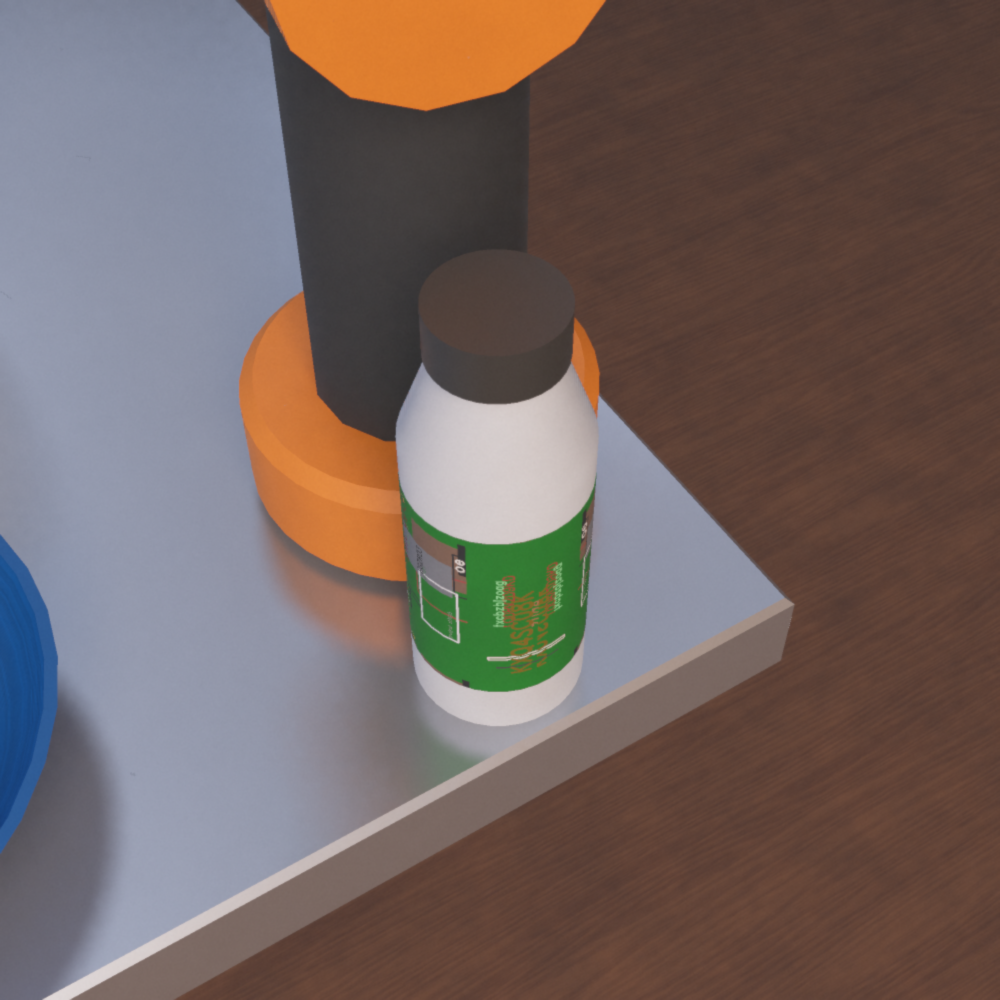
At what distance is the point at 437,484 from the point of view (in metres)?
0.307

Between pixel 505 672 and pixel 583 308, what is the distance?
4.472 ft

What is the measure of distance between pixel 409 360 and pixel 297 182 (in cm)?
5.0

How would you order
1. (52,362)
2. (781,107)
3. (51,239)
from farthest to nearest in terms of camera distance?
(781,107)
(51,239)
(52,362)

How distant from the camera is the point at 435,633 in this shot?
13.72 inches

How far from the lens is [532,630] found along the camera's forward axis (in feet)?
1.118

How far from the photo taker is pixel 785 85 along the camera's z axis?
195.6 centimetres

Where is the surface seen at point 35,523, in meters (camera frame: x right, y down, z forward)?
(-0.125, 0.006, 0.410)

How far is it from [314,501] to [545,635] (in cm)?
7.2

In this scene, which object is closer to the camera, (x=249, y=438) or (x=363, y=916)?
(x=249, y=438)

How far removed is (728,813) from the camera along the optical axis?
128.7 centimetres

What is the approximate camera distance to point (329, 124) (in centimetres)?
31.3

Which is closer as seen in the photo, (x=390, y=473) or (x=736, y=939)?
(x=390, y=473)

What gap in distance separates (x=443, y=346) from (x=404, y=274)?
0.058m

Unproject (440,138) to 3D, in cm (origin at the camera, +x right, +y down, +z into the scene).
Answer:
(-1.2, -7.4, 31.3)

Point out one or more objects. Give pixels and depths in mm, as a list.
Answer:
- bottle [497,489]: 304 mm

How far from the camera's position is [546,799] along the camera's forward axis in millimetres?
1295

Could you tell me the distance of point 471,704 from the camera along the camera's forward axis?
1.192ft
